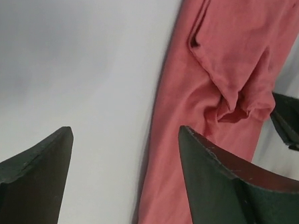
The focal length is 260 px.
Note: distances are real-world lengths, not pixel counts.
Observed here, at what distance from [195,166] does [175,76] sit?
13.3 cm

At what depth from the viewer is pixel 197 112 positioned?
0.916 ft

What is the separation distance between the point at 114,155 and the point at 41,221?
0.13 meters

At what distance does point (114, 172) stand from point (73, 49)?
0.400ft

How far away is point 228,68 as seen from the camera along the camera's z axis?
0.29m

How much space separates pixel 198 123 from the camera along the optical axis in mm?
290

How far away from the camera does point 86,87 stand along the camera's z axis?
18.2cm

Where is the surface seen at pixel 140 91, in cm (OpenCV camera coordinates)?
(-0.8, -1.8, 22.2)

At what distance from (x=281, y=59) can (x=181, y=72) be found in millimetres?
233

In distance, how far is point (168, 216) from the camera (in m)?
0.33

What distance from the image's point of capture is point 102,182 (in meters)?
0.23

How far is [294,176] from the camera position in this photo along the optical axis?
2.351 feet

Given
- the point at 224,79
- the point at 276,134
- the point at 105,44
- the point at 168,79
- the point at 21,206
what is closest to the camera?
the point at 21,206

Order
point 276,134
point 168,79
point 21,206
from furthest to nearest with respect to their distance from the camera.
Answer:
1. point 276,134
2. point 168,79
3. point 21,206

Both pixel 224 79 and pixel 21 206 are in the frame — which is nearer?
pixel 21 206

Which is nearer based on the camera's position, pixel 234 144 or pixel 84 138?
pixel 84 138

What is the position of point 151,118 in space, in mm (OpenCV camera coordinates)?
(1, 6, 245)

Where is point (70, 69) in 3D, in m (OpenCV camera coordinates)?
(-0.052, -0.028, 0.167)

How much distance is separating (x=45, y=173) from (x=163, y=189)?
207 mm

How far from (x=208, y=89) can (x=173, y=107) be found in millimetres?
54

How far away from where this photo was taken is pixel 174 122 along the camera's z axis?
10.01 inches

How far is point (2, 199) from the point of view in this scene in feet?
0.21

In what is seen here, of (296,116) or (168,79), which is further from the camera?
(296,116)
